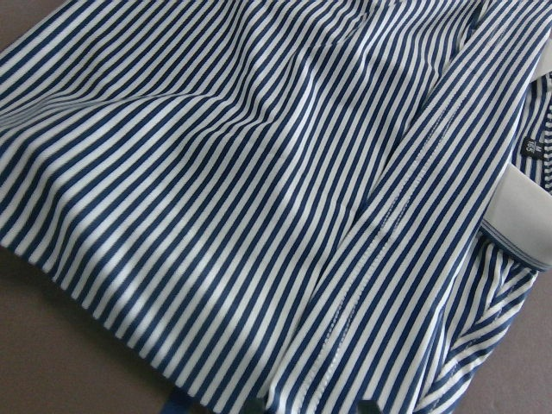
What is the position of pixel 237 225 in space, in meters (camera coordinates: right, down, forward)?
(-0.020, 0.010, 0.202)

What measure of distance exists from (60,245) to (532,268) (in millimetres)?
247

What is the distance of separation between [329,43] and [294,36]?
2.3cm

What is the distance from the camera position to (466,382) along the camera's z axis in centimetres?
19.7

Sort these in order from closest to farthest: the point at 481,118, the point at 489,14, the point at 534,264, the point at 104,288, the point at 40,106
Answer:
the point at 104,288
the point at 40,106
the point at 534,264
the point at 481,118
the point at 489,14

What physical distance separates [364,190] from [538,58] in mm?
185

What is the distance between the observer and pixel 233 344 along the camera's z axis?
18.0 cm

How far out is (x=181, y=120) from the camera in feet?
0.719

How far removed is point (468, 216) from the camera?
0.738 feet

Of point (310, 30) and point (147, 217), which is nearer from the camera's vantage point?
point (147, 217)

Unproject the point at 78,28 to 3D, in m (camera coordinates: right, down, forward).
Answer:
(-0.117, -0.105, 0.234)

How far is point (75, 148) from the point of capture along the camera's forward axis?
0.616 ft

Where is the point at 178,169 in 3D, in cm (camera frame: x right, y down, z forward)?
(-5.1, -1.9, 20.8)

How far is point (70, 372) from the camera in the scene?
0.555ft

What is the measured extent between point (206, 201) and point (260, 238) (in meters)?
0.033

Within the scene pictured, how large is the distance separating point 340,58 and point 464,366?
0.635 ft

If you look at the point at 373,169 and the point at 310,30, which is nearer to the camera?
the point at 373,169

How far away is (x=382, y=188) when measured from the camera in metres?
0.228

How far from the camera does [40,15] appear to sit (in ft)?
0.772

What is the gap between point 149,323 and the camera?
175 millimetres

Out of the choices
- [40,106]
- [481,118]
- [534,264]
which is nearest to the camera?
[40,106]

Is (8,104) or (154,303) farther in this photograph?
(8,104)

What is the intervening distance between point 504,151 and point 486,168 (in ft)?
0.059
